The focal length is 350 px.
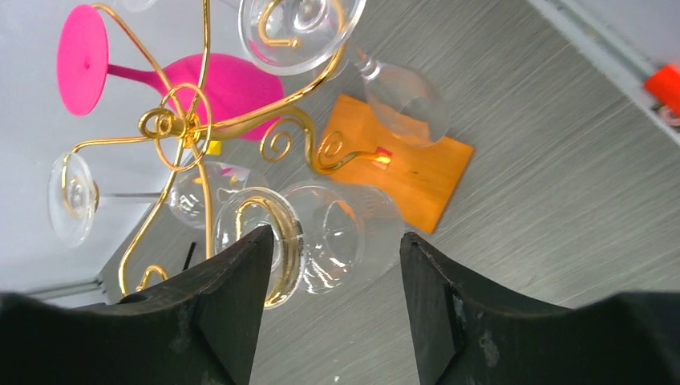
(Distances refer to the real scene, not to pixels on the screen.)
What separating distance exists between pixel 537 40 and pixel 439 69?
0.116 metres

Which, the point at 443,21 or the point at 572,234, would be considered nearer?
the point at 572,234

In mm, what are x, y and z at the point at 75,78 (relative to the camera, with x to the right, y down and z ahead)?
(-193, -83, 248)

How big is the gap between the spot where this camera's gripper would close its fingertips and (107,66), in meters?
0.198

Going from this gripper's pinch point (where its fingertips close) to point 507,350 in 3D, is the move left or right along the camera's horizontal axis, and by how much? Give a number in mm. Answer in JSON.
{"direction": "right", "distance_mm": 30}

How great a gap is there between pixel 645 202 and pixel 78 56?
20.29 inches

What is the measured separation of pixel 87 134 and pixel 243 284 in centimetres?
63.9

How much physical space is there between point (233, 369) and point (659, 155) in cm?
43.3

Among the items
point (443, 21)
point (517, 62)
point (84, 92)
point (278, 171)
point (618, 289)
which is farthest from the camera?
point (278, 171)

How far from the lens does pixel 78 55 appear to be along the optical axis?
0.805ft

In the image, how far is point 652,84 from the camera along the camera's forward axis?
0.345 metres

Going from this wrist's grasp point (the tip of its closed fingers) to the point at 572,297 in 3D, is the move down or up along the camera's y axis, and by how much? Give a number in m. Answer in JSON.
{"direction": "down", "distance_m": 0.097}

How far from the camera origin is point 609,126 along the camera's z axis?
0.361 meters

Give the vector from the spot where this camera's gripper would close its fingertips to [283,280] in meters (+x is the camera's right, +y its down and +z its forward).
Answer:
(-0.024, 0.023, 0.008)

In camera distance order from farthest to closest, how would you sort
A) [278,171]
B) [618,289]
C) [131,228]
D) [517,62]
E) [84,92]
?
[131,228] > [278,171] > [517,62] > [618,289] > [84,92]

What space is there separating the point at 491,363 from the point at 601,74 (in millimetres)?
425

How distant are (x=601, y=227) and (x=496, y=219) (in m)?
0.103

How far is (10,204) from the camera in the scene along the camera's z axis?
0.620m

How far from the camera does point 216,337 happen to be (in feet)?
0.266

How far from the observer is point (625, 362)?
0.116 feet

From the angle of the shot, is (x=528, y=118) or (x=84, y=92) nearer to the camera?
(x=84, y=92)

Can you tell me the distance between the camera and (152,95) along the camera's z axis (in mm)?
584

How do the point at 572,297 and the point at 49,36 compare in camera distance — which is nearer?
the point at 572,297

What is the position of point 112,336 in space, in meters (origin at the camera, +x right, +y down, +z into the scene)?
(-0.033, 0.020, 0.049)

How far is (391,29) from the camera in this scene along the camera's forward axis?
0.494 m

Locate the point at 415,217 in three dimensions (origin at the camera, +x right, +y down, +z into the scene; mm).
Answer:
(96, 32, 450)

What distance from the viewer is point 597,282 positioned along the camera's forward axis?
36.5cm
